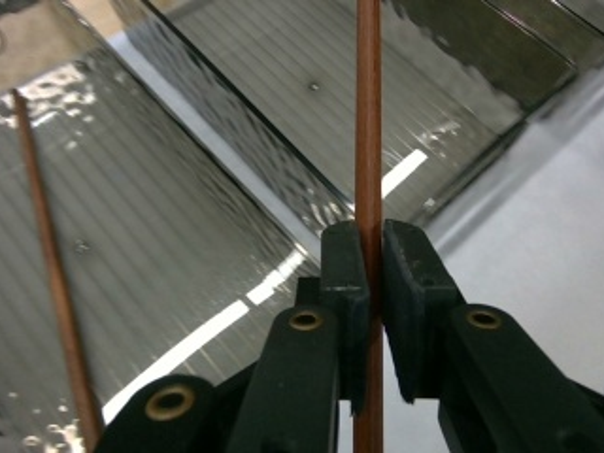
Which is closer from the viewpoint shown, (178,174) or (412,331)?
(412,331)

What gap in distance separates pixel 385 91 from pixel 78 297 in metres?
0.238

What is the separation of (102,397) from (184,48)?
18.5 cm

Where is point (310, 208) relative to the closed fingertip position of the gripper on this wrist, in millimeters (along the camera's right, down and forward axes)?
(-14, -17, 111)

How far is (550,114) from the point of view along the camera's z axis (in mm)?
290

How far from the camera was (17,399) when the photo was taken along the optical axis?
0.216 meters

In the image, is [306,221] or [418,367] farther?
[306,221]

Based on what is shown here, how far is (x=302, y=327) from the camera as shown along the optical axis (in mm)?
68

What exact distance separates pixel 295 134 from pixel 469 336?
233 millimetres

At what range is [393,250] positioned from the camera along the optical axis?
89 mm

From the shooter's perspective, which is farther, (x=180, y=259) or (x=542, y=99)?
(x=180, y=259)

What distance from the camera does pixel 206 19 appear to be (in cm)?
32.0

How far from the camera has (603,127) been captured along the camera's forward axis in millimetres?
285

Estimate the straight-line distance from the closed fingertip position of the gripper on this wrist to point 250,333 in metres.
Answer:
0.135

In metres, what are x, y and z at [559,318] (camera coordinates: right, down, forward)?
(0.154, 0.055, 0.231)

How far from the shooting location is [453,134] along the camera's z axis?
0.281m

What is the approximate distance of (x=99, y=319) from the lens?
0.232 metres

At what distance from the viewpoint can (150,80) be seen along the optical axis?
0.973ft

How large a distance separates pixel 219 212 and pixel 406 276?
0.194 metres

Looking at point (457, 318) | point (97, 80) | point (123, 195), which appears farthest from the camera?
point (97, 80)

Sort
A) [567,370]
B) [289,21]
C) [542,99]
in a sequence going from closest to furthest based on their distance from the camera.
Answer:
[542,99], [567,370], [289,21]

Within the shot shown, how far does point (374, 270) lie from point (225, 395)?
46 millimetres

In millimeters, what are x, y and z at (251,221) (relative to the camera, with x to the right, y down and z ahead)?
(-27, -3, 227)

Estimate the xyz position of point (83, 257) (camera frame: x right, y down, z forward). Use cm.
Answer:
(-12.5, 1.8, 24.6)

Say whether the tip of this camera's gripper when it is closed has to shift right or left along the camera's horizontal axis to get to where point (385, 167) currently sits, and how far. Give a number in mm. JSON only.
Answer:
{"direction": "right", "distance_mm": 37}

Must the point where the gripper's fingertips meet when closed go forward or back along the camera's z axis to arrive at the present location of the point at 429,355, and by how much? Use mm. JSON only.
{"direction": "back", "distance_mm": 40}

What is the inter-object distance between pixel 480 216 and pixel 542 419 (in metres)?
0.231
